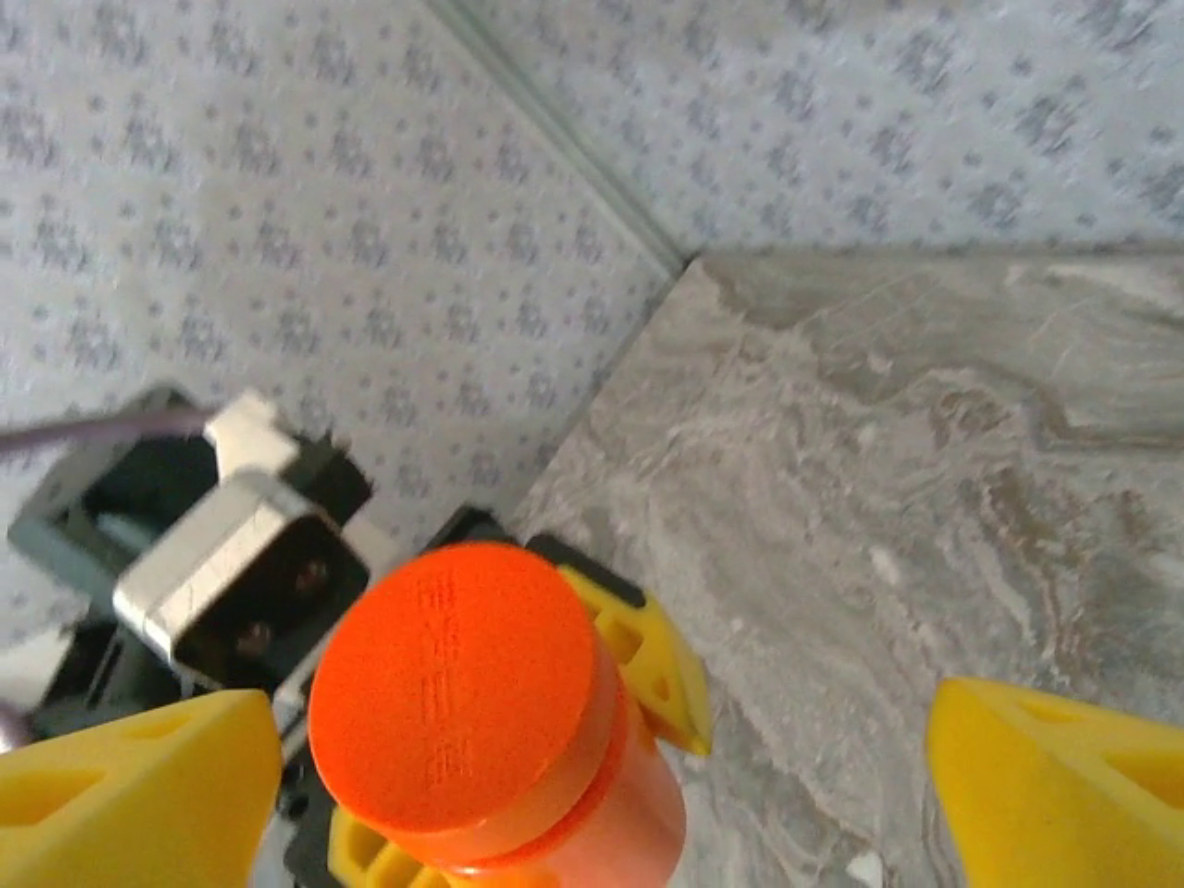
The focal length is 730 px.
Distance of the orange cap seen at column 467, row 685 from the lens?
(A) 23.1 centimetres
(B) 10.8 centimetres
(B) 10.8 centimetres

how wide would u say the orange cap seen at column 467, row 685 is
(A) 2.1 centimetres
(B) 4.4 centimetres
(B) 4.4 centimetres

